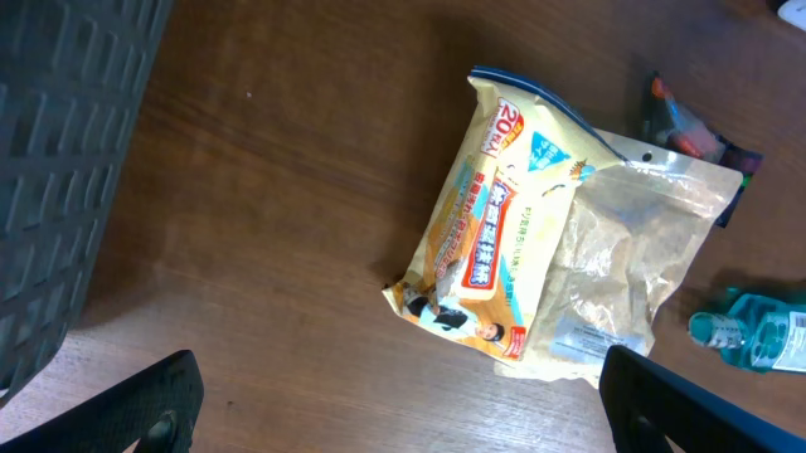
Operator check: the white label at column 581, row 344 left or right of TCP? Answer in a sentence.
For the white label at column 581, row 344, it's right.

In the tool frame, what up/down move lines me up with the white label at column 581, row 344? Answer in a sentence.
Move the gripper 173 mm down.

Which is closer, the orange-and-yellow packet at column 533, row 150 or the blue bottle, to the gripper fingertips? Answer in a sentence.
Closest is the orange-and-yellow packet.

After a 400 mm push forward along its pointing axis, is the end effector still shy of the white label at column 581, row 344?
No.

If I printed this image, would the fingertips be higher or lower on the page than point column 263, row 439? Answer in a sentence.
In the image, the fingertips appear higher than point column 263, row 439.

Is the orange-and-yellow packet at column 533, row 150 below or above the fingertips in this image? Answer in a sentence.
The orange-and-yellow packet at column 533, row 150 appears above the fingertips in the image.

